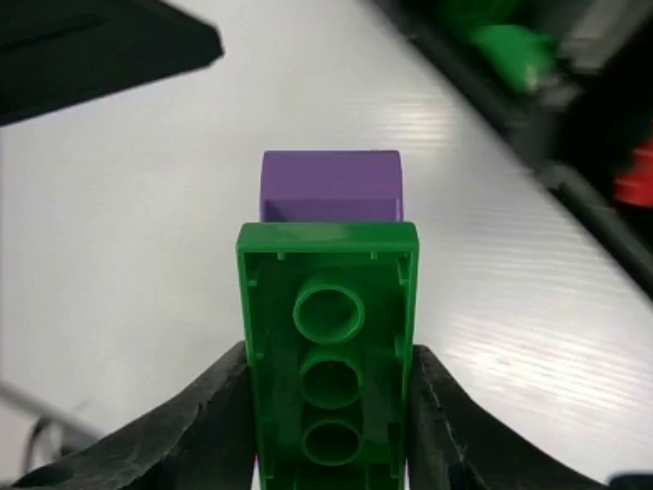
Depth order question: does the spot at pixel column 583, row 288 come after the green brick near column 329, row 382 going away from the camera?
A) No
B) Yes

B

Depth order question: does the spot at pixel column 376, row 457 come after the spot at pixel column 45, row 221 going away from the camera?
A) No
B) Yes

A

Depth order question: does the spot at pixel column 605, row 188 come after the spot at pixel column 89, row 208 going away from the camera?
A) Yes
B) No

B

